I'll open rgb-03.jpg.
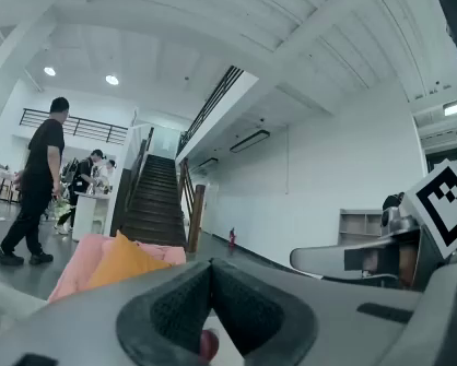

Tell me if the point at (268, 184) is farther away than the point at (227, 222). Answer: Nope.
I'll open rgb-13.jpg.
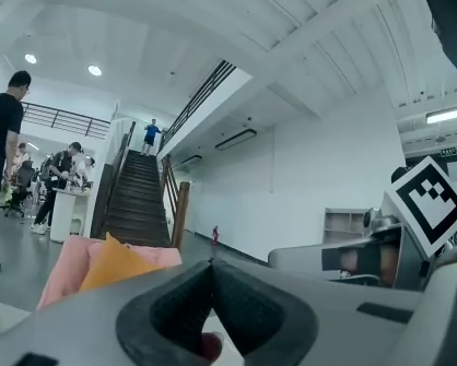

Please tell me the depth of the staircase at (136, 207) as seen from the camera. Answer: 3.27 metres.
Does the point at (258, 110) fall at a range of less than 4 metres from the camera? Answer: Yep.
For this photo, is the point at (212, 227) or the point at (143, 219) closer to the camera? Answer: The point at (143, 219).
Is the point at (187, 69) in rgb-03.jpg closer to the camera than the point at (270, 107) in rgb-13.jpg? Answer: Nope.
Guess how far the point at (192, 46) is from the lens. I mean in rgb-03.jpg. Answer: 1.33 metres.
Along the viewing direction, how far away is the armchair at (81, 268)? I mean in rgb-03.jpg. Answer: 0.59 metres.
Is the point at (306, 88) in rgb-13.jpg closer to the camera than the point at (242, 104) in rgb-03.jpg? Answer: Yep.
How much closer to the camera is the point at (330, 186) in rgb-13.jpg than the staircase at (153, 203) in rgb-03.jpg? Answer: 1.57 metres.
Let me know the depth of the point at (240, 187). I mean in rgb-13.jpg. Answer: 3.65 metres.
